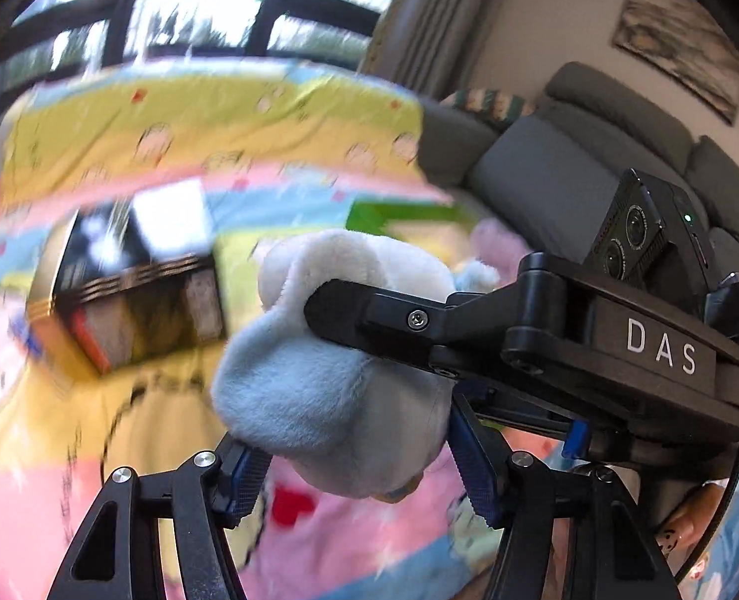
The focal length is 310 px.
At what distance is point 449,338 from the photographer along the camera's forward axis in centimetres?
6.6

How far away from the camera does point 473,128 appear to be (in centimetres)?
77.8

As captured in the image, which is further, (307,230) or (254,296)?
(307,230)

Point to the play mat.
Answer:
(118, 127)

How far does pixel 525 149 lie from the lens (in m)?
0.70

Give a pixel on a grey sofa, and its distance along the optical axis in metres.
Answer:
[566, 167], 0.635 metres

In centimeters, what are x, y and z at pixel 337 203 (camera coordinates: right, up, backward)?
(-4.7, 14.6, -44.3)

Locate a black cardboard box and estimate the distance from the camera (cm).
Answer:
(134, 297), 14.0 cm

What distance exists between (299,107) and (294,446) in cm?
61.5

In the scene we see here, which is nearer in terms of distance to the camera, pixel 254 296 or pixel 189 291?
pixel 189 291

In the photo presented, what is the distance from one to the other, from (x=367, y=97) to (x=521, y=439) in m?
0.67

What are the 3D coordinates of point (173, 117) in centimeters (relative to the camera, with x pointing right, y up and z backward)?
(-34.0, 33.0, -38.7)

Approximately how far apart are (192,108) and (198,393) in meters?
0.50

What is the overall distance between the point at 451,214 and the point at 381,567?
16.56 inches

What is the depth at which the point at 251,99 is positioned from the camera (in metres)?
0.46

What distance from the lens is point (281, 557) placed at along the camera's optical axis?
0.409 ft

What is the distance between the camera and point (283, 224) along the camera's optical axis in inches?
14.39

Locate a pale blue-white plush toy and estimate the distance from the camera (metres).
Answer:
[327, 376], 0.079 metres

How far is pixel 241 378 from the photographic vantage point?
0.269ft

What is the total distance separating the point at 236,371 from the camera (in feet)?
0.27

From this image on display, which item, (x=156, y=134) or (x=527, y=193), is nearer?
(x=156, y=134)
